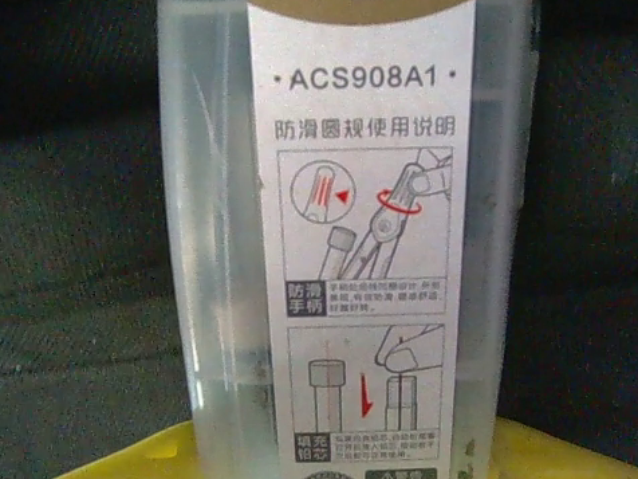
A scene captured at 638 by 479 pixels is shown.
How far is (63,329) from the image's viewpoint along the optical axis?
0.104m

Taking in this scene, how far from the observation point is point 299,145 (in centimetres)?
6.5

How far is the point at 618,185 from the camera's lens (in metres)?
0.089

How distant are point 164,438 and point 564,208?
3.11 inches

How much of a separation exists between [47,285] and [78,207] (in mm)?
17

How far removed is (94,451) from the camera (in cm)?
11.0

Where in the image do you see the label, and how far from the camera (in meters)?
(359, 188), 0.066 meters

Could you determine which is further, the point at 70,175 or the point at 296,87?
the point at 70,175

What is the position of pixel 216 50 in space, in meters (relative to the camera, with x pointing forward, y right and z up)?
(0.063, -0.012, 0.023)

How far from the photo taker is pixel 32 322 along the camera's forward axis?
0.340ft

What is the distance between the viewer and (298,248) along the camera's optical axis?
68mm

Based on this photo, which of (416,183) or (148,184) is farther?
(148,184)

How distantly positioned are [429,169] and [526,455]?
4.5 cm

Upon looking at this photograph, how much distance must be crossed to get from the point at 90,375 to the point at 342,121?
3.02 inches

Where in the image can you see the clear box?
(207, 256)

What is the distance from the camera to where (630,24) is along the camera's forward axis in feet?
0.273

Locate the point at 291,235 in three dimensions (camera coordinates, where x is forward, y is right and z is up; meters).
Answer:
(0.068, -0.003, 0.001)

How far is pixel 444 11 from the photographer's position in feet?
0.197
